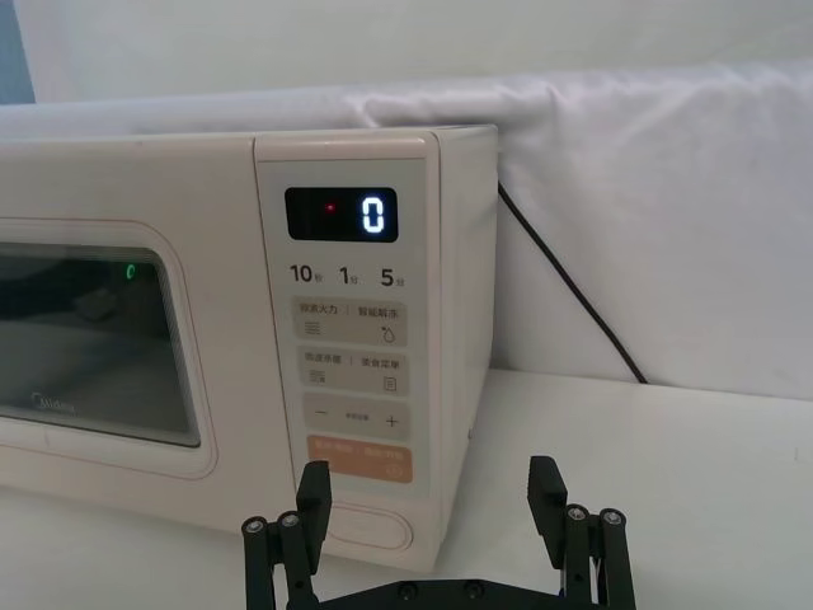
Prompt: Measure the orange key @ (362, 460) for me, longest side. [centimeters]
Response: 5.8 cm.

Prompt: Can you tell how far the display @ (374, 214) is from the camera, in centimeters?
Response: 21.9 cm.

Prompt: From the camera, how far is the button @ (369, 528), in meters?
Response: 0.283 m.

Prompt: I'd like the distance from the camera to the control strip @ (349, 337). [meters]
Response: 0.243 m.

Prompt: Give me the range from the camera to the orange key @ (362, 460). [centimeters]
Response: 26.7 cm.

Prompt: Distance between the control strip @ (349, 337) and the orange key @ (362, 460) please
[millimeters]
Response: 71 mm.

